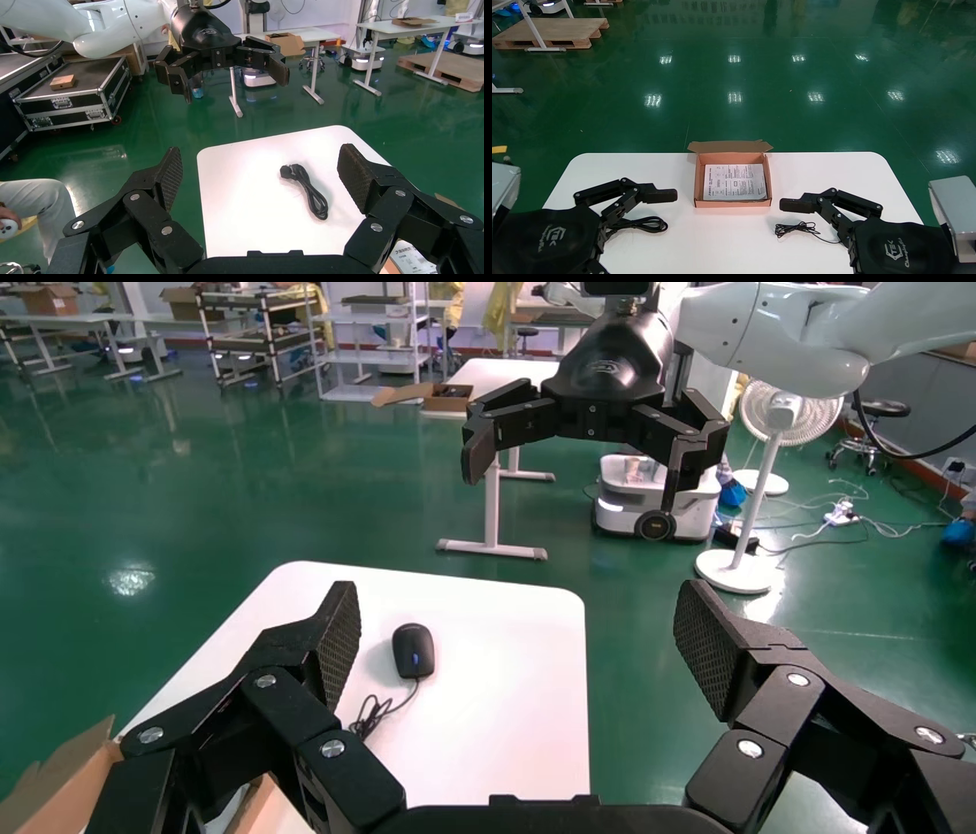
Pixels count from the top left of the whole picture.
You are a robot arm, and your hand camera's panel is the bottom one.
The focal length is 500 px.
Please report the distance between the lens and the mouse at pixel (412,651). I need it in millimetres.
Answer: approx. 620 mm
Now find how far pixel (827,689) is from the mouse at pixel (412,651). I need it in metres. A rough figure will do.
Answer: approx. 0.55 m
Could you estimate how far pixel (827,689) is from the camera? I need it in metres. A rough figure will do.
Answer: approx. 0.10 m
